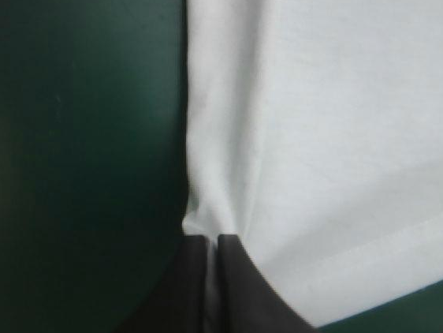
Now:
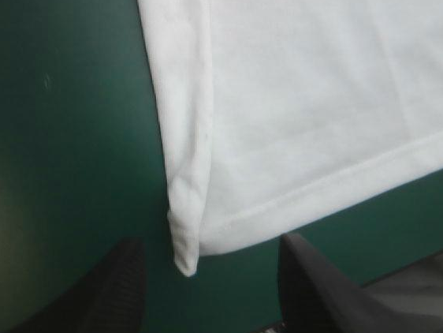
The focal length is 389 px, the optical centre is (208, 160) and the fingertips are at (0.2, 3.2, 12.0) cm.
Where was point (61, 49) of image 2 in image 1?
[80, 64]
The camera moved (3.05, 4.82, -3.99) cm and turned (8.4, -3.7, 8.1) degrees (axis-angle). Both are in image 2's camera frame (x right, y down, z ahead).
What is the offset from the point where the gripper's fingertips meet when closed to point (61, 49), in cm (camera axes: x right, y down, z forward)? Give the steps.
Same point in image 1: (80, 64)
Lens distortion: small
Corrected for the turn = (80, 64) rotated by (-8.4, 3.7, -8.1) degrees = (102, 140)
Parallax in y = 140 - 49 = 91 px
Pixels from centre = 140 - 160 = -20 px
Depth = (focal length · move down - pixels from centre · move ahead) / parallax = (389 · 4.82 - (-20) · (-3.99)) / 91 = (1874.98 - 79.8) / 91 = 1795.18 / 91 = 19.7 cm
Right of the camera = (x - centre x) · depth / focal length = (61 - 208) · 19.7 / 389 = -7.4 cm
Down from the camera = (y - centre y) · depth / focal length = (49 - 160) · 19.7 / 389 = -5.6 cm
Offset = (right, down, depth) - fingertips = (-7.4, -5.6, 19.7) - (0.2, 3.2, 12.0) = (-7.6, -8.8, 7.7) cm
Would closing now pinch that exact spot? no
